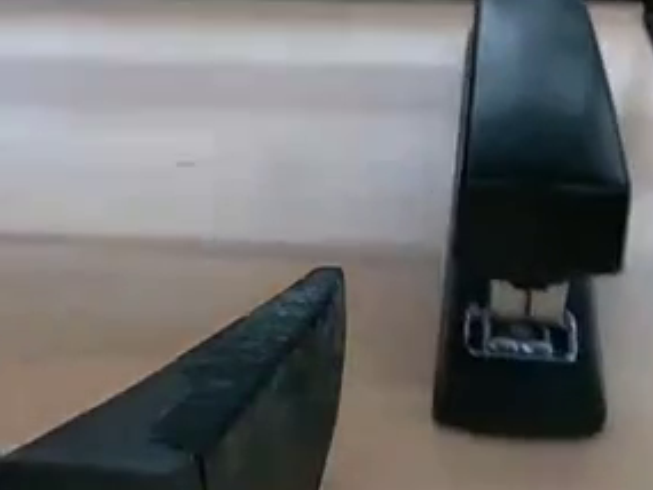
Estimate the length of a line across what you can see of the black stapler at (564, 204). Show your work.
Physical size: about 3.4 cm
Edges: (454, 193), (629, 211)
Apparent size = sqrt((629 - 454)^2 + (211 - 193)^2) = 176 px
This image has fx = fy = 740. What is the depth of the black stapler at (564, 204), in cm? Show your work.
Distance = focal length * physical size / apparent size = 740 * 3.4 / 176 = 14.3 cm
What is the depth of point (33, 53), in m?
0.274
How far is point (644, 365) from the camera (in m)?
0.174
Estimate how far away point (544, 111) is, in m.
0.157
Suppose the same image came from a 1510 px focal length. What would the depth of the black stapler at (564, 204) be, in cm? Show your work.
Distance = focal length * physical size / apparent size = 1510 * 3.4 / 176 = 29.2 cm
